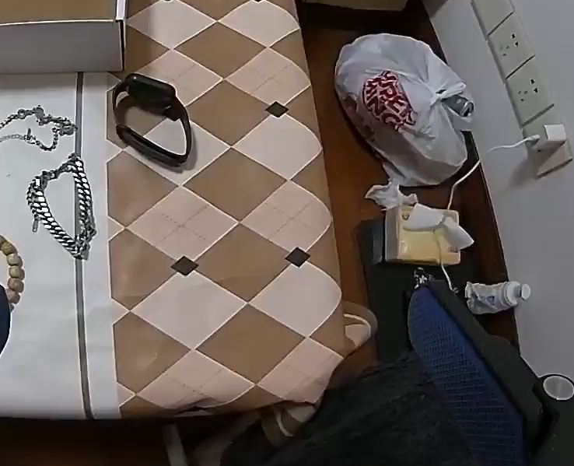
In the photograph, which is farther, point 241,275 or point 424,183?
point 424,183

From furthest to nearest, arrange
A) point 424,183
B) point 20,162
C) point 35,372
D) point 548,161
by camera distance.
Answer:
1. point 424,183
2. point 548,161
3. point 20,162
4. point 35,372

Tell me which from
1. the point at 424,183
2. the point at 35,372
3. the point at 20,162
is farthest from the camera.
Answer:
the point at 424,183

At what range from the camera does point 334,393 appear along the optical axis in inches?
15.26

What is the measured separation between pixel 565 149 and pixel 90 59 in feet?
2.26

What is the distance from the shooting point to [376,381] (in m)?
0.40

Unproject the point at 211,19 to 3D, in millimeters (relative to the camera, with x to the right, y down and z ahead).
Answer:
(-63, -185, 387)

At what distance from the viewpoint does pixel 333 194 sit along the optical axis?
2.862ft

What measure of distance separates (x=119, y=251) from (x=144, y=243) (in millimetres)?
19

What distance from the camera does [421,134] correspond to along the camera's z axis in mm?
777

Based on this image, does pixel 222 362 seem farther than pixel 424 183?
No

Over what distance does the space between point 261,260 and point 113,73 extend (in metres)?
0.19

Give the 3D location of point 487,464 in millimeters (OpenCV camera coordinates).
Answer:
(40, 46, 81)

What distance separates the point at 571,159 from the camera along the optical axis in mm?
660

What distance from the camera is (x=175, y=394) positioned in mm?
318

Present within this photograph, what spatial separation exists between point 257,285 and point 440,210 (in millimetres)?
597

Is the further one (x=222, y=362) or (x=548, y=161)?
(x=548, y=161)

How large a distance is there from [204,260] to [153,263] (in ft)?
0.12

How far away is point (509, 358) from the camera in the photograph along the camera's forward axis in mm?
86

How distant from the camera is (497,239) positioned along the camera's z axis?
2.808ft

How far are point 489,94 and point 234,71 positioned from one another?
617 millimetres

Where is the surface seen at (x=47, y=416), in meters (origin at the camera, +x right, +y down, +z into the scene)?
(-0.163, 0.139, 0.297)

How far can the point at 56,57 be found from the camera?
1.039ft
